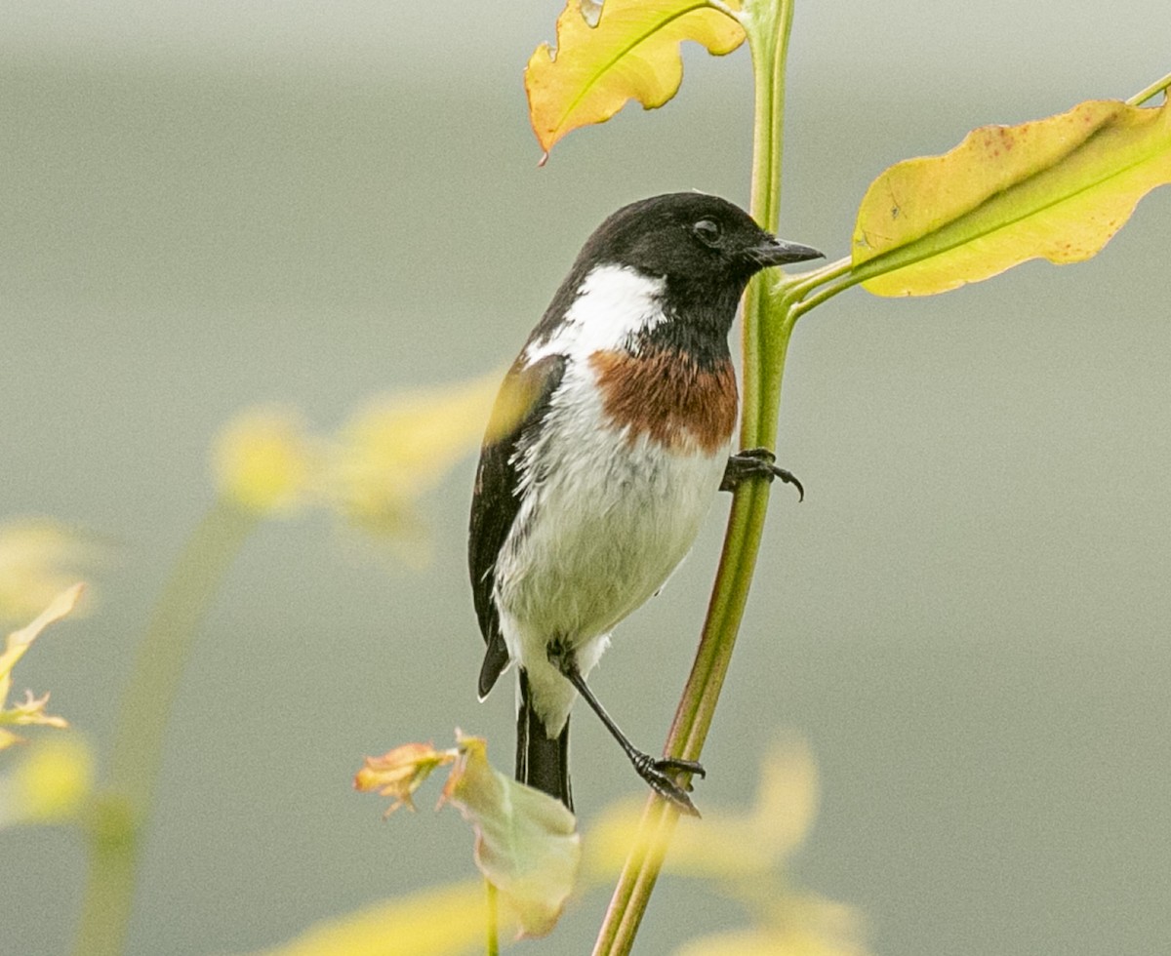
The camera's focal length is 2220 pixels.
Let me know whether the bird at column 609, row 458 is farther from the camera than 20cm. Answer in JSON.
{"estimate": true}
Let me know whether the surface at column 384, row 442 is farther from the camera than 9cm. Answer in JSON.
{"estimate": true}
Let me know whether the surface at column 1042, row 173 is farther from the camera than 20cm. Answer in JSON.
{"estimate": true}
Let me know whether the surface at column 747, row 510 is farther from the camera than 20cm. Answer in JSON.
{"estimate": true}
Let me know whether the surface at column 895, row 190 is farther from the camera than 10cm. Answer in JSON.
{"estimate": true}
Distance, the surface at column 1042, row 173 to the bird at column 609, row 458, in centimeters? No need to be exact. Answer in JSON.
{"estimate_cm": 15}
